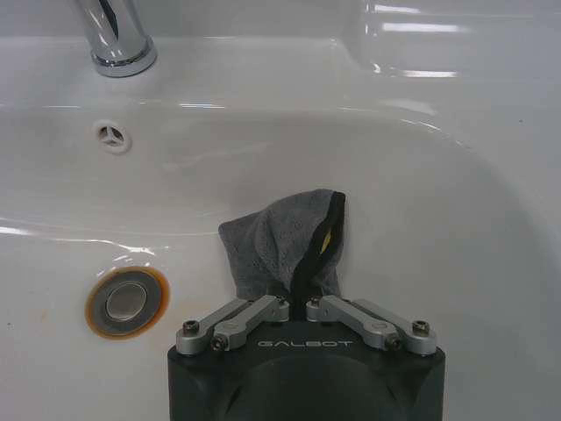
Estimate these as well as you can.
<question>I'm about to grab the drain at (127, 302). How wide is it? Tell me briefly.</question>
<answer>Something like 0.072 metres.</answer>
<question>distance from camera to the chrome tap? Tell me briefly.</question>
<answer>The camera is 0.251 metres from the chrome tap.</answer>
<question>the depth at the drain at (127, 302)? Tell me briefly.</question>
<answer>Roughly 0.306 metres from the viewpoint.</answer>
